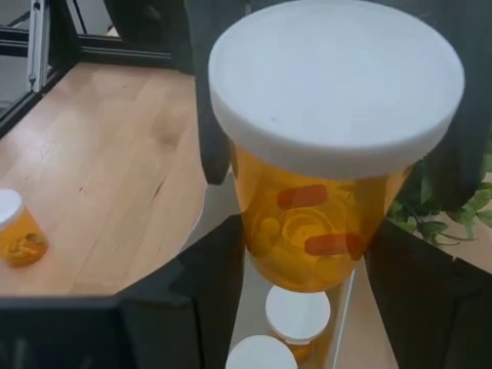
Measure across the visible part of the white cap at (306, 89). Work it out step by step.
True size ≈ 4.5 cm
Edges: (210, 89), (462, 89)
Size in the image = 462 − 210 = 252 px
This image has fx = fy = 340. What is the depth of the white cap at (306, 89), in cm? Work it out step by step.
Distance = focal length × true size / size in the image = 340 × 4.5 / 252 = 6.1 cm
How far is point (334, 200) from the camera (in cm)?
6.7
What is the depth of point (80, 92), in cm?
54.6
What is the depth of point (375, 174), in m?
0.058
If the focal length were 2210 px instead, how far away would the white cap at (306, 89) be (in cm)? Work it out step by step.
Distance = focal length × true size / size in the image = 2210 × 4.5 / 252 = 39.5 cm
